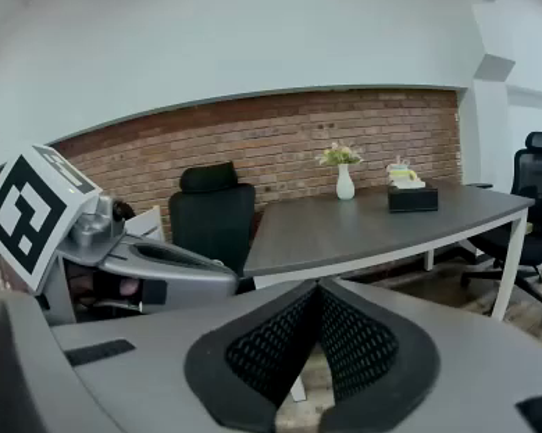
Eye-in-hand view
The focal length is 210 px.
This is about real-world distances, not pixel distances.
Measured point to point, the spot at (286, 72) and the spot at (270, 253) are 38.8 inches apart.
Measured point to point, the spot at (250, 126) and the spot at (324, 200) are 25.5 inches apart.
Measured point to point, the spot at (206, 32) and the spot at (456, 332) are 59.8 inches apart.
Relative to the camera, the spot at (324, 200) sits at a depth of 45.8 inches.
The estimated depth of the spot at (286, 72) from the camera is 39.8 inches.
